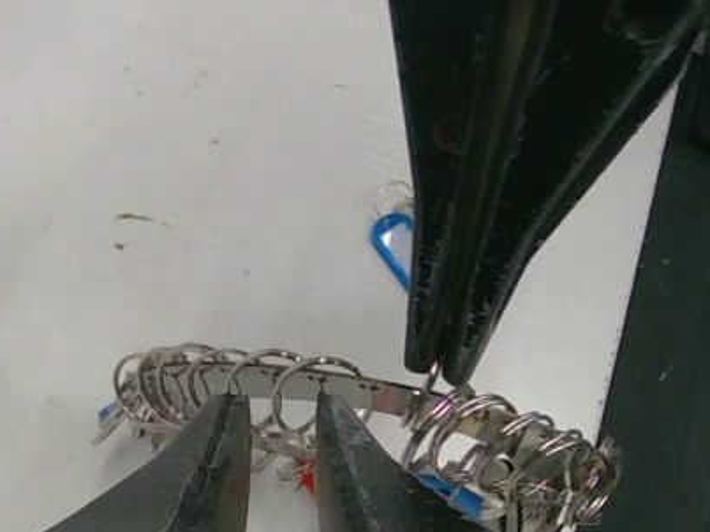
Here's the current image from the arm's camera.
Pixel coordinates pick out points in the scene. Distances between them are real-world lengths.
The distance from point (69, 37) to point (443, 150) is 34 cm.
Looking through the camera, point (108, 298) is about 35 cm away.
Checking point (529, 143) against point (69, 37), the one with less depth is point (529, 143).
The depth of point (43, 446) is 32 cm.
